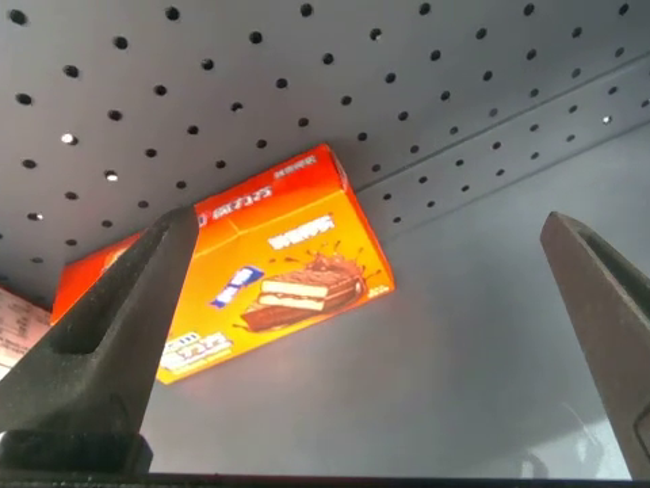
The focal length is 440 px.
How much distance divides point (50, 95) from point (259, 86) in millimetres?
89

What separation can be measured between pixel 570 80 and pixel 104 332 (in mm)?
264

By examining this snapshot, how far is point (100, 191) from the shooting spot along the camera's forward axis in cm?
23.1

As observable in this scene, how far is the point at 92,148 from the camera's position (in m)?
0.21

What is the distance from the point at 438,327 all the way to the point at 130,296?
200 millimetres

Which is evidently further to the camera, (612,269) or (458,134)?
(458,134)

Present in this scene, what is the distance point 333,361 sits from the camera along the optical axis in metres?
0.27

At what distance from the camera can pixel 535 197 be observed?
0.936ft

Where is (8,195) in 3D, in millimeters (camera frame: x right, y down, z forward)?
(-156, -24, 220)

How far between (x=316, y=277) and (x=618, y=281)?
0.565ft

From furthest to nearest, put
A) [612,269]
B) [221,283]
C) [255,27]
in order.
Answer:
1. [221,283]
2. [255,27]
3. [612,269]

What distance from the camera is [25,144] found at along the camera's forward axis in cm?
20.3

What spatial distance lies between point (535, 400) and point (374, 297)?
4.21 inches

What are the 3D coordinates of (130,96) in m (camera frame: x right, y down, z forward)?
(-0.086, -0.065, 0.198)

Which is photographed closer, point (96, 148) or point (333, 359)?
point (96, 148)

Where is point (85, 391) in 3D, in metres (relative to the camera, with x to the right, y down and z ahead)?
(-0.040, 0.025, 0.075)

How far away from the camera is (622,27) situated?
0.747ft

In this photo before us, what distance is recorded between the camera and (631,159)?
10.82 inches

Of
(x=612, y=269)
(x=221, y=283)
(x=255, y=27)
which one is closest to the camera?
(x=612, y=269)

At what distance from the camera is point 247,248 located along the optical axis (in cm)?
22.7

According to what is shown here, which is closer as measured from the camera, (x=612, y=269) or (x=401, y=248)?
(x=612, y=269)

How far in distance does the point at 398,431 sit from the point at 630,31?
0.805 feet

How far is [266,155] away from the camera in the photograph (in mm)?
237
